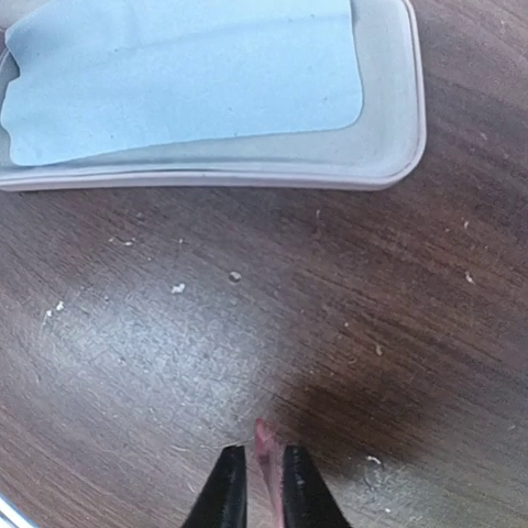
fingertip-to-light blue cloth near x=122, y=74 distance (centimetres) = 12.9
